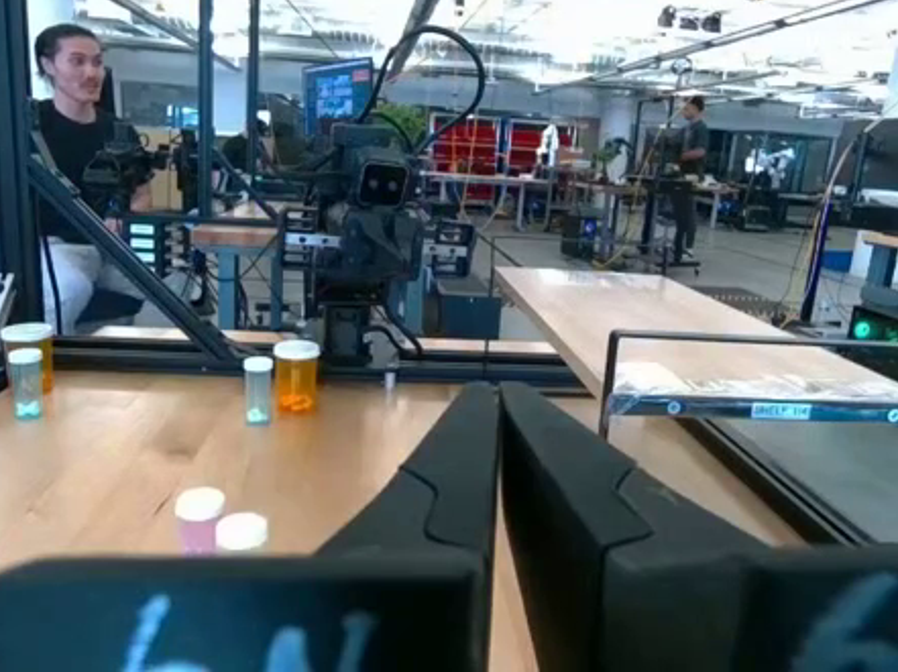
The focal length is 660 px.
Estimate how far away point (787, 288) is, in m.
3.461
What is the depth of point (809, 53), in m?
4.448
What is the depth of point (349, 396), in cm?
72.0
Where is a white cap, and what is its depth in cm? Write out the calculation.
Pixel: (245, 528)
Endpoints: (216, 532), (267, 532)
Apparent size = 267 - 216 = 51 px
Physical size ~ 2.7 cm
Distance = focal length * physical size / apparent size = 660 * 2.7 / 51 = 34.9 cm
